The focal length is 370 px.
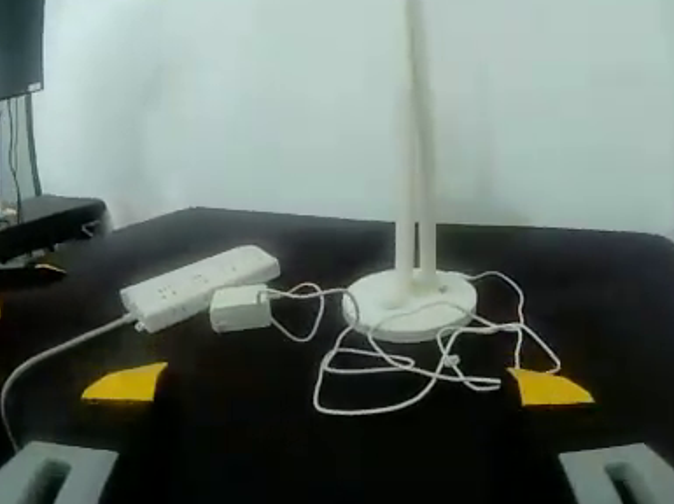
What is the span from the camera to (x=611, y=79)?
445mm

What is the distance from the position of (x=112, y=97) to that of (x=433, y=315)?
137.1 centimetres

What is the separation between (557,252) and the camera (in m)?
0.480

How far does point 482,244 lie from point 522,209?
0.131m

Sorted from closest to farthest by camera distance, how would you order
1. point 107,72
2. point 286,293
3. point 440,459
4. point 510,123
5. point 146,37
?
point 440,459 → point 286,293 → point 510,123 → point 146,37 → point 107,72

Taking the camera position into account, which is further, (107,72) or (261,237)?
(107,72)

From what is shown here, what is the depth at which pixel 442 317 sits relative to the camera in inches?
13.64

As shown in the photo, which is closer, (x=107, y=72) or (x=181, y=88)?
(x=181, y=88)

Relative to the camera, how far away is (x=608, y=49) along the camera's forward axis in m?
0.427

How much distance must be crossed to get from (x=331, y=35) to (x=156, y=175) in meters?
0.757

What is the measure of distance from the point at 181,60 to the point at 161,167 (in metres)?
0.350

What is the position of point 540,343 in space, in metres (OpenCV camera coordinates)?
(0.184, 0.089, 0.296)

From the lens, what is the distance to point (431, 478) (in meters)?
0.190

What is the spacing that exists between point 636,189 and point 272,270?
2.031 ft

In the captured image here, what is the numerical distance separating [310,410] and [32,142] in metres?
2.712

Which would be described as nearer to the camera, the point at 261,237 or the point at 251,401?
the point at 251,401

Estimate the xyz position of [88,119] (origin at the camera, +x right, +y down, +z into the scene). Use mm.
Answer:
(-1092, -539, 1275)

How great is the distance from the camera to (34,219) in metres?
1.081

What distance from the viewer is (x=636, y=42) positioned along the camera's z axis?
39.3 cm

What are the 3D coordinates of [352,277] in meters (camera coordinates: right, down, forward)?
(0.021, 0.034, 0.490)

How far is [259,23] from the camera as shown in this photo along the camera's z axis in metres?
0.729

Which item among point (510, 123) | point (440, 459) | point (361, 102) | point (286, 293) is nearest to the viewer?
point (440, 459)

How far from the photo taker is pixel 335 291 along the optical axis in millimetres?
449
